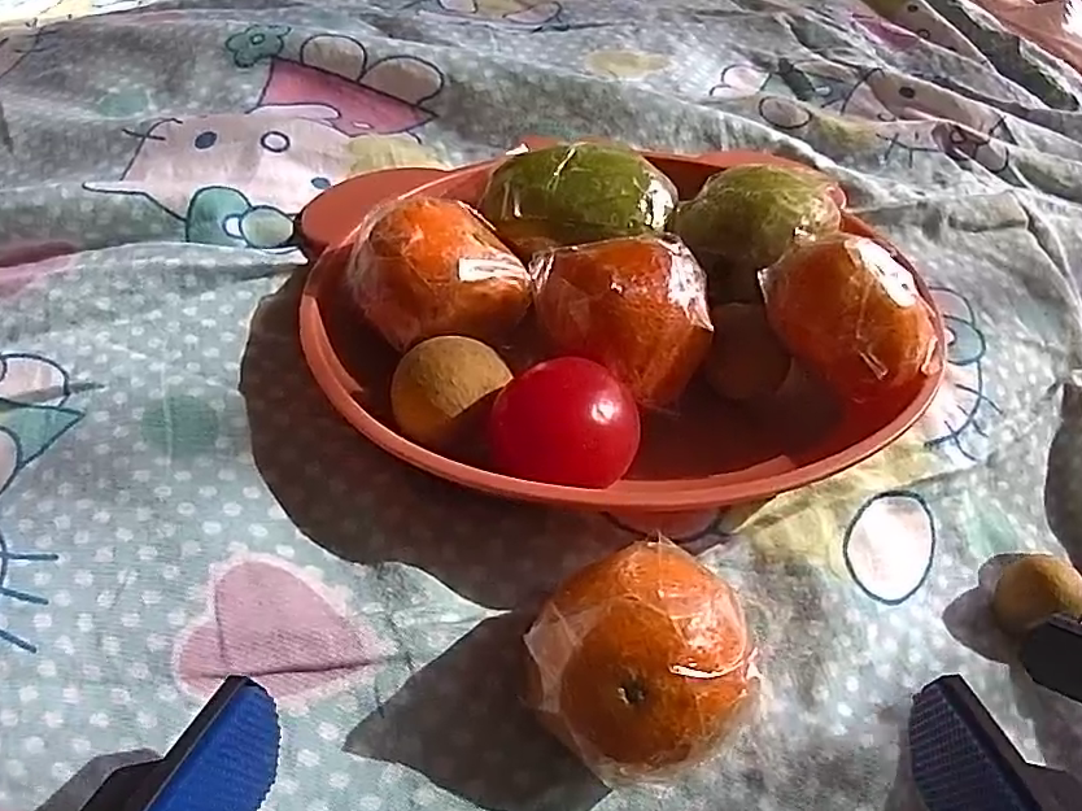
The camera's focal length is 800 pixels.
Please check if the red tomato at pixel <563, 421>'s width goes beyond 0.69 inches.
yes

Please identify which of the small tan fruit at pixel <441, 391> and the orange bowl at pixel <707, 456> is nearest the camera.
the small tan fruit

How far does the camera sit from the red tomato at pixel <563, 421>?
15.1 centimetres

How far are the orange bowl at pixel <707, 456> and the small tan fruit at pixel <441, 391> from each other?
6.3 centimetres

